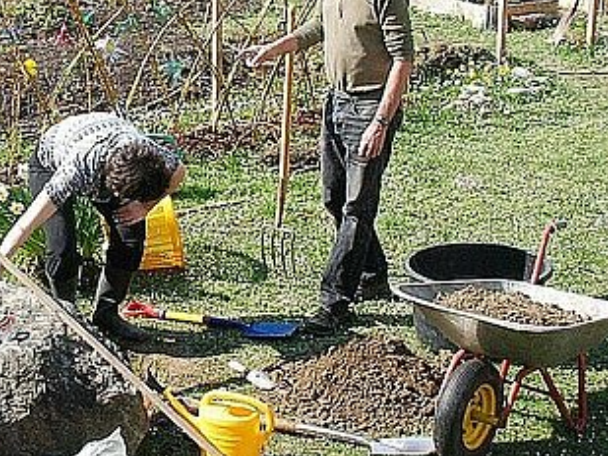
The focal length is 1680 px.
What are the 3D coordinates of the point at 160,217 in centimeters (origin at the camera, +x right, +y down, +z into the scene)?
(-69, -5, 810)

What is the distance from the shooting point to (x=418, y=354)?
7091 mm

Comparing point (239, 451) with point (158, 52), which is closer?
point (239, 451)

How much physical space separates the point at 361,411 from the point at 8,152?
13.2 feet

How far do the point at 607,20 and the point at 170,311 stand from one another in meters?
8.58

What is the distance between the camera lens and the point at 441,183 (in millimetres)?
9850

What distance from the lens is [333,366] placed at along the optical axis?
22.6 ft

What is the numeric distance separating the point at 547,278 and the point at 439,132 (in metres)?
3.30

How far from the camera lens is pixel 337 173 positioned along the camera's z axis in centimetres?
771

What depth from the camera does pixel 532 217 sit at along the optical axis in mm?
9228

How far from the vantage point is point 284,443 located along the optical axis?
20.9ft

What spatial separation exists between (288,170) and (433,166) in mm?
1666

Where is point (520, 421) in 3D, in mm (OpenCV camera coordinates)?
(817, 742, 6601)

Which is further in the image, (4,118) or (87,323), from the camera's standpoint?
(4,118)

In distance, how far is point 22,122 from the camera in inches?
417

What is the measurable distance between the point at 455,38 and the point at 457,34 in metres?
0.21

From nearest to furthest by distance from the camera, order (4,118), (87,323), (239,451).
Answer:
(239,451) < (87,323) < (4,118)

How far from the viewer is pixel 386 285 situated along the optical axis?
25.8 feet

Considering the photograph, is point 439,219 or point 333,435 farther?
point 439,219

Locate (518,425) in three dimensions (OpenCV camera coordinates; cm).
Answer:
(81, 75, 657)

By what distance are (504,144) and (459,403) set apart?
16.6ft

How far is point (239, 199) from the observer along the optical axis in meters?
9.45

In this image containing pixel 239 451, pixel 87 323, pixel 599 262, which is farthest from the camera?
pixel 599 262
